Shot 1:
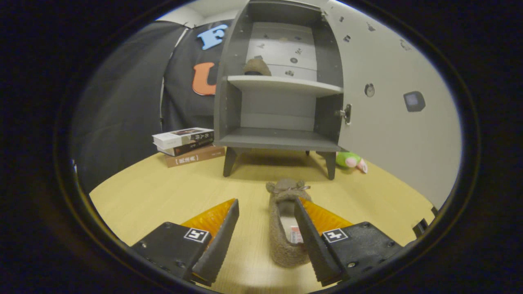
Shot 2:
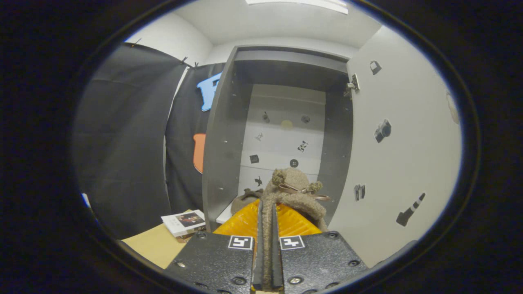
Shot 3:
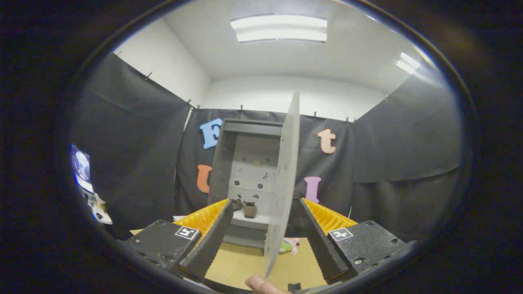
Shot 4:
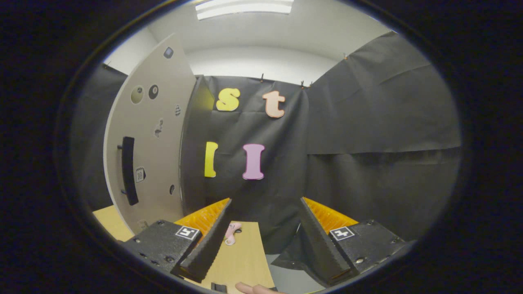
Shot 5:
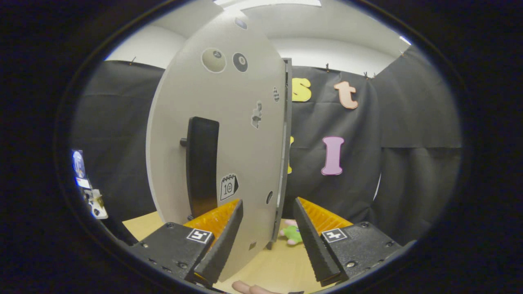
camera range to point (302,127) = 89.4 cm.
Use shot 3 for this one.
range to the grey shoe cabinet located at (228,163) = 86.5 cm.
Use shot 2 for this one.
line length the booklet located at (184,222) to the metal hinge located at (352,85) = 84.8 cm.
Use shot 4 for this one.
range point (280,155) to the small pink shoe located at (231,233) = 71.6 cm.
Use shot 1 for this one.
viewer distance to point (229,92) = 34.0 cm.
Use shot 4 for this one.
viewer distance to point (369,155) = 48.6 cm.
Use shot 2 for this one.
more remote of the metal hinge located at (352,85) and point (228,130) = Point (228,130).
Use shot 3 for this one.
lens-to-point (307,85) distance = 157.4 cm.
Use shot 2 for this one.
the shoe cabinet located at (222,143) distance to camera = 35.1 cm.
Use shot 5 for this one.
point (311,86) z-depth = 85.5 cm.
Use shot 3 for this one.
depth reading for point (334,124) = 119.7 cm.
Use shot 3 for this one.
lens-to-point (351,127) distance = 117.6 cm.
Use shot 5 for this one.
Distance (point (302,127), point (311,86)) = 37.3 cm.
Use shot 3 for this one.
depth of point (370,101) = 140.1 cm.
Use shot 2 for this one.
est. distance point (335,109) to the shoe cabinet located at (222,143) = 38.9 cm.
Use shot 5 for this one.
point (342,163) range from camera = 83.1 cm.
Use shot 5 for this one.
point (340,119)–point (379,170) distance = 55.0 cm.
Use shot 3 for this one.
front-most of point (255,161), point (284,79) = Point (255,161).
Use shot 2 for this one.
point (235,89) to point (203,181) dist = 31.4 cm.
